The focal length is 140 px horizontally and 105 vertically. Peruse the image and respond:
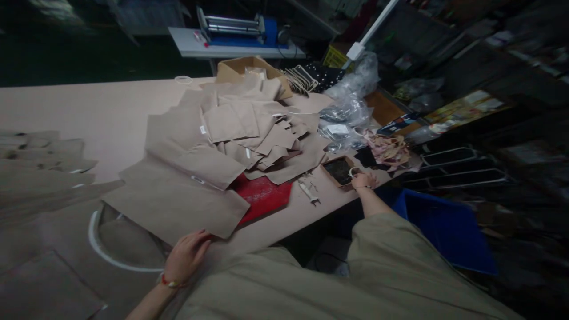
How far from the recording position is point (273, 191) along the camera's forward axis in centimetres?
57.1

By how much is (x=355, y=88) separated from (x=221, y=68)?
815 millimetres

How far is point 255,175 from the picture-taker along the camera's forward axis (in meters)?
0.585

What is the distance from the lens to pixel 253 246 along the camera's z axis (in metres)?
0.483

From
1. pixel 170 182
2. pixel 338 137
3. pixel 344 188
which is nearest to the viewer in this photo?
pixel 170 182

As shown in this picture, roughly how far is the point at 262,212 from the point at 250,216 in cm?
4.3

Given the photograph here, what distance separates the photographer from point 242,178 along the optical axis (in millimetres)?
574

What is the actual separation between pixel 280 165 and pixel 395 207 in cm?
87.8

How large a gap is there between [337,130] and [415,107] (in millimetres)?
1256

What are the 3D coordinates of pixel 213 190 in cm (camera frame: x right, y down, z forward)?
(-23.7, 14.5, 51.9)

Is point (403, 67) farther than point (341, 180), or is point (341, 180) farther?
point (403, 67)

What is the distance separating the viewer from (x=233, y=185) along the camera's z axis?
0.563m

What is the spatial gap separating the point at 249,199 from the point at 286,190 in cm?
15.6

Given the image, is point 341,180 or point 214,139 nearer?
point 214,139

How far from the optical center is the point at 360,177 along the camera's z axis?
57.0 centimetres

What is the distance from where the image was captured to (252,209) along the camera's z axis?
0.520 m

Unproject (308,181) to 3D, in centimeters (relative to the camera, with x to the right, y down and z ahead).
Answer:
(13.9, 12.8, 64.1)

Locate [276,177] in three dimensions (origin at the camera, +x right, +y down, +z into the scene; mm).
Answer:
(-8, 97, 593)

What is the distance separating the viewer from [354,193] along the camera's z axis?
0.650m

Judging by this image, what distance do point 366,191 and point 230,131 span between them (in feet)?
1.972

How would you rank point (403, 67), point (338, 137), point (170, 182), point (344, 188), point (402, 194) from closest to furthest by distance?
point (170, 182) → point (344, 188) → point (338, 137) → point (402, 194) → point (403, 67)

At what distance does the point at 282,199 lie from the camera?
56.3 centimetres

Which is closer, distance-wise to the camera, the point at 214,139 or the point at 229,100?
the point at 214,139
